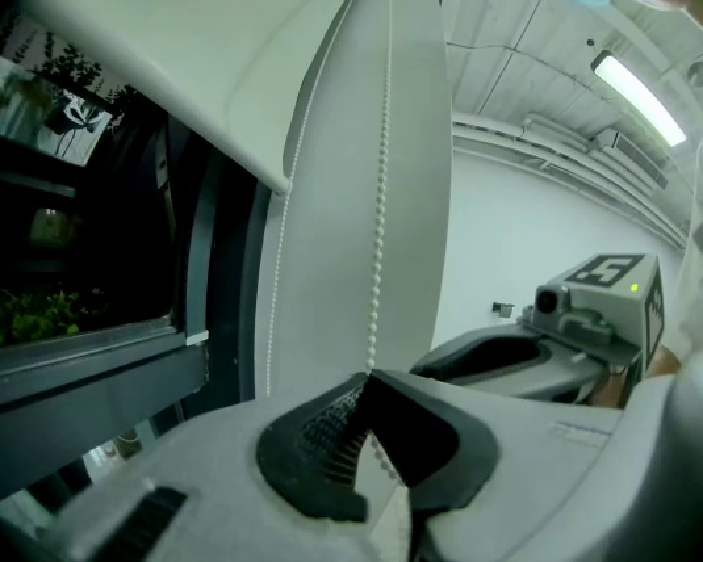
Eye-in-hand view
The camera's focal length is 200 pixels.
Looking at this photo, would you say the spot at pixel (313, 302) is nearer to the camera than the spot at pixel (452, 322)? yes
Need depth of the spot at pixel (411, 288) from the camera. From the lens, the spot at pixel (411, 288) is about 0.220 m away.
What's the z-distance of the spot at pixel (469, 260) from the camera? The spot at pixel (469, 260) sits 1.564 m from the camera.
